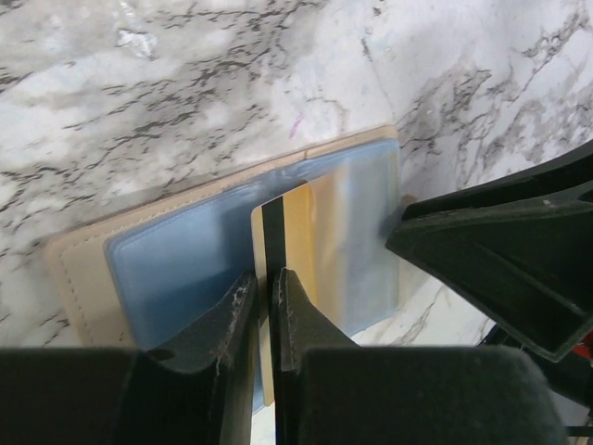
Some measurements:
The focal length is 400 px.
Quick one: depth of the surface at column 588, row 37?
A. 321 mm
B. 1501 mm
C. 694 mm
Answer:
A. 321 mm
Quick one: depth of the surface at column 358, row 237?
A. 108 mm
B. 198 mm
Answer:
B. 198 mm
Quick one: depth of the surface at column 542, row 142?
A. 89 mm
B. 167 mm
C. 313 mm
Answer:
C. 313 mm
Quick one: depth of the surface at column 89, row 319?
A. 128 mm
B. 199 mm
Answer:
A. 128 mm
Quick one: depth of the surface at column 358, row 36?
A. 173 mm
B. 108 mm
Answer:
A. 173 mm
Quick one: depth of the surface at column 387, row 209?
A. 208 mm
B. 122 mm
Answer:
A. 208 mm
